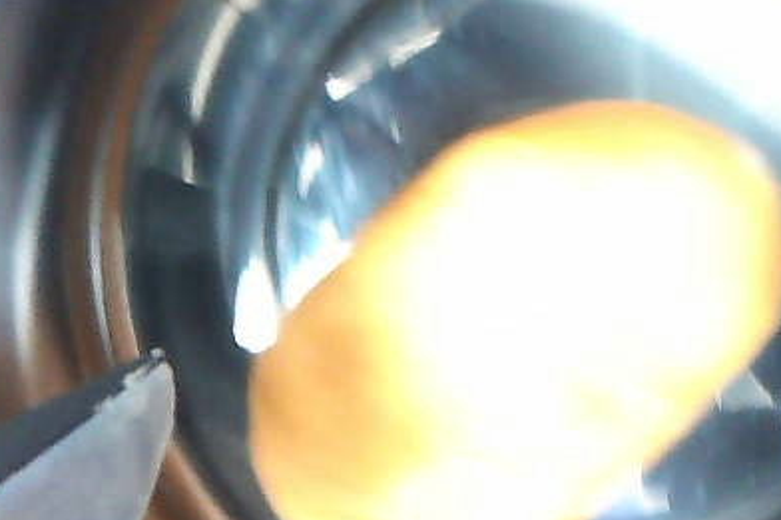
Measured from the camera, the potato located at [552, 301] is 12.1cm away.
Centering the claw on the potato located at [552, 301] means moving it 0.6cm to the right and 1.6cm up.
